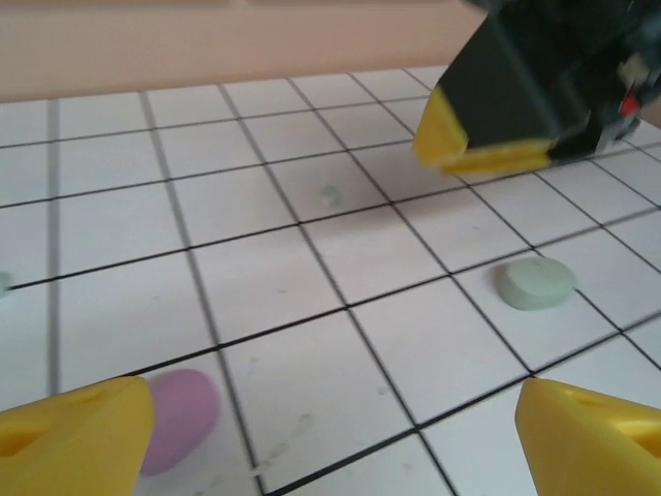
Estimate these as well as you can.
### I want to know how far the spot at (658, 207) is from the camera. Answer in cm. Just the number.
45.9

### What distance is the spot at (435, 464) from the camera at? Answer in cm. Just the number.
24.1

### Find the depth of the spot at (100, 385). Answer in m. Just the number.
0.083

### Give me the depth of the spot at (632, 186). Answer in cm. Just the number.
48.4

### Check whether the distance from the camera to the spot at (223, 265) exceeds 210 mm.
Yep.

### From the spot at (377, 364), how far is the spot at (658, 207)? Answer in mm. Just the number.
404

